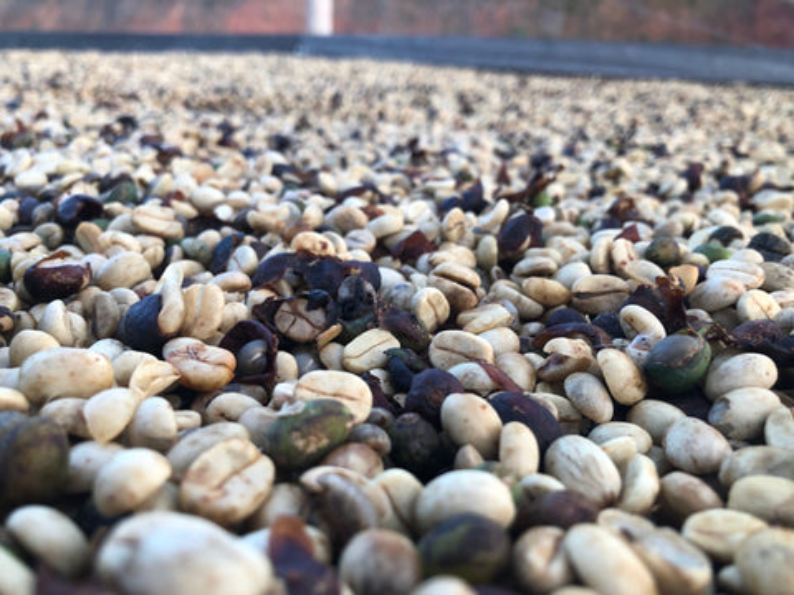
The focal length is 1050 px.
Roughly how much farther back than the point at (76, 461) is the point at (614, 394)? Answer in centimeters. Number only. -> 2.9
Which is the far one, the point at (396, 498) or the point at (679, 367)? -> point at (679, 367)
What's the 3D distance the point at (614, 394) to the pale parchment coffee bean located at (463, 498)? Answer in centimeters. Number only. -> 4.4
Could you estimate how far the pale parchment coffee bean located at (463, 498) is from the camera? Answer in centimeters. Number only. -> 12.7
